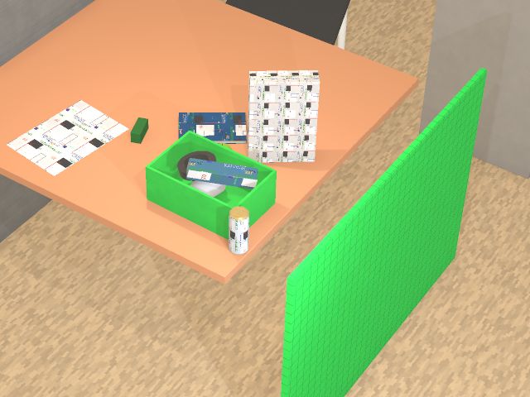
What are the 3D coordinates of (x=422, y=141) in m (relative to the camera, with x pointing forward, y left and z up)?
(3.664, -0.449, 0.161)

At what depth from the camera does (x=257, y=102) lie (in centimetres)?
360.2

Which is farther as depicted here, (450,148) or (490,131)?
(490,131)

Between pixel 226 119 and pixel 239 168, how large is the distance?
392mm

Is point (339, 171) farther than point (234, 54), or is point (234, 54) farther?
point (339, 171)

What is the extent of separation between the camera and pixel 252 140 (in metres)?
3.690

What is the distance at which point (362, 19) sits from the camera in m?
5.550

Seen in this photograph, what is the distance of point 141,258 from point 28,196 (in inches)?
18.06

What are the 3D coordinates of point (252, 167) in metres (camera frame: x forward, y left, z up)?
(3.576, 0.033, 0.086)

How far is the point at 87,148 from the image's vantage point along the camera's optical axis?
3775mm

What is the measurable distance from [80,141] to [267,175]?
1.997 ft

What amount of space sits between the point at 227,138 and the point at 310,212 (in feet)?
2.870

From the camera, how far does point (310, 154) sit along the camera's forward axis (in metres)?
3.738

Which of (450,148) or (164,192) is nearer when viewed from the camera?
(164,192)

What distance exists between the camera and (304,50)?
418.2cm

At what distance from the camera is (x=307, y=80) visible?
3.569 m

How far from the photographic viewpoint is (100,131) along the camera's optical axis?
383.5 centimetres
